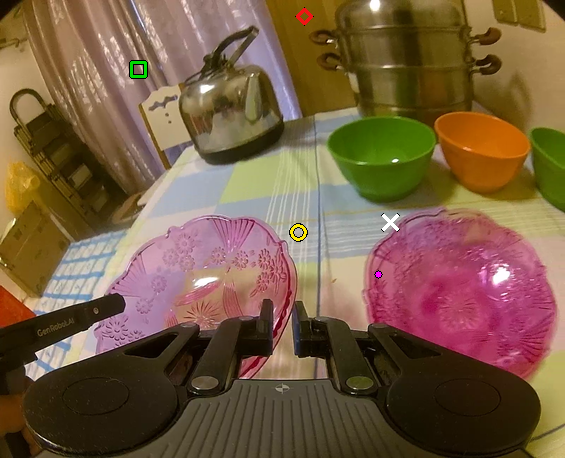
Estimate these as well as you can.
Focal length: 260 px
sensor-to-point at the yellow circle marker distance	34.2 centimeters
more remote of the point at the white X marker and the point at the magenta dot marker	The point at the white X marker
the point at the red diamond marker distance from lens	44.5 centimeters
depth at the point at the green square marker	120.9 centimeters
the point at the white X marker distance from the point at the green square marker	172.5 centimeters
